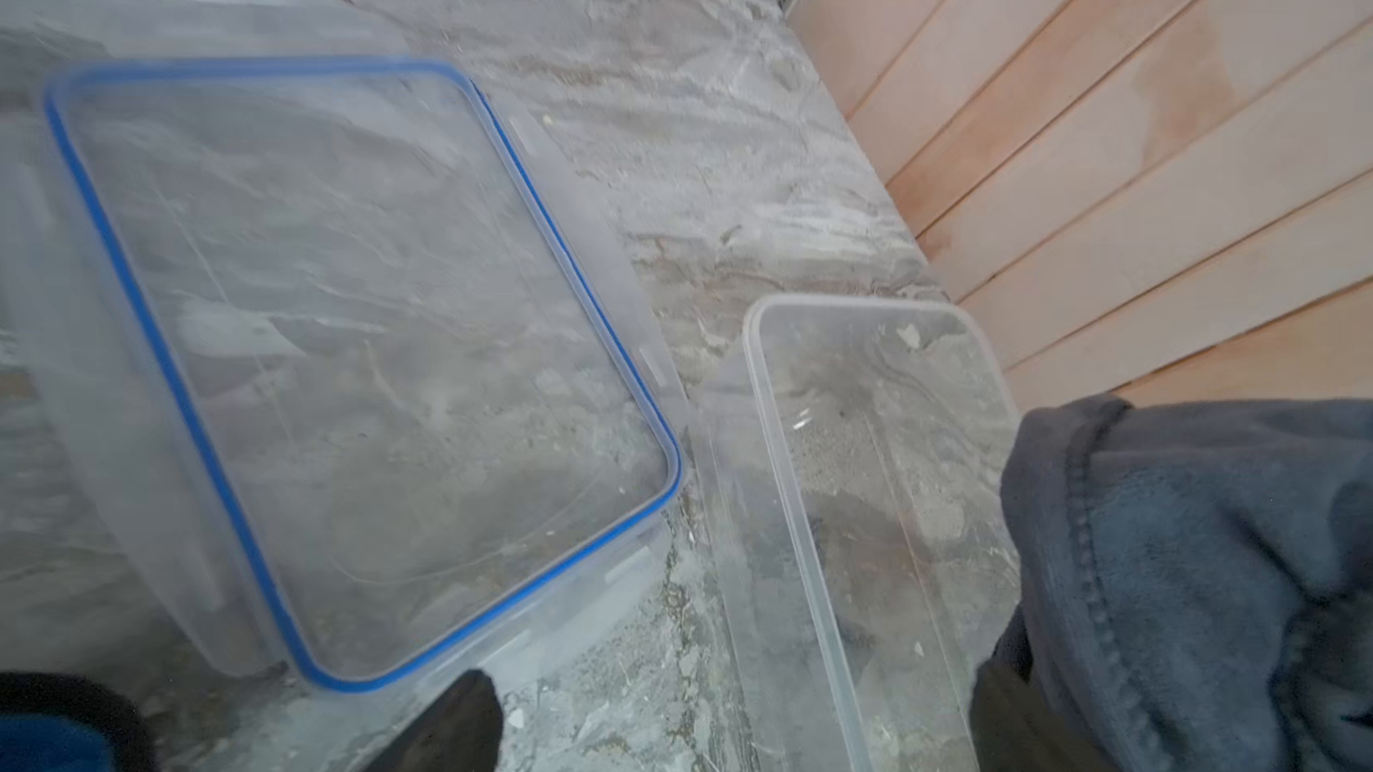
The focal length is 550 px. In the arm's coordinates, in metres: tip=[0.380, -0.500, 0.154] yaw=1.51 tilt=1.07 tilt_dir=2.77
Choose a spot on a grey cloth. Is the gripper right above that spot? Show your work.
Grey cloth: at (1277, 617)
Spot straight below the gripper: (555, 704)
Gap right in the picture ≈ 0.131 m
Gap up in the picture ≈ 0.014 m
Picture right, in the arm's axes = (cos(yaw), sin(yaw)) = (cos(1.51), sin(1.51)) = (0.061, 0.998)
Picture up, in the arm's axes = (-sin(yaw), cos(yaw)) = (-0.998, 0.061)
Move = gap right × picture right + gap up × picture up = 0.131 × (0.061, 0.998) + 0.014 × (-0.998, 0.061) = (-0.006, 0.132) m
Target = tip + move = (0.380, -0.500) + (-0.006, 0.132) = (0.374, -0.368) m
Distance to move = √((-0.006)² + 0.132²) = 0.132 m
Lined up (within 0.02 m)? 0.132 ≥ 0.02, so no
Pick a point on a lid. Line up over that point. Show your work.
Lid: at (426, 430)
Spot straight below the gripper: (555, 704)
Gap right in the picture ≈ -0.062 m
Gap up in the picture ≈ 0.085 m
Picture right, in the arm's axes = (cos(yaw), sin(yaw)) = (cos(1.51), sin(1.51)) = (0.061, 0.998)
Picture up, in the arm's axes = (-sin(yaw), cos(yaw)) = (-0.998, 0.061)
Move = gap right × picture right + gap up × picture up = -0.062 × (0.061, 0.998) + 0.085 × (-0.998, 0.061) = (-0.089, -0.057) m
Target = tip + move = (0.380, -0.500) + (-0.089, -0.057) = (0.291, -0.557) m
Distance to move = √((-0.089)² + (-0.057)²) = 0.106 m
Lined up already (within 0.02 m)? 0.106 ≥ 0.02, so no
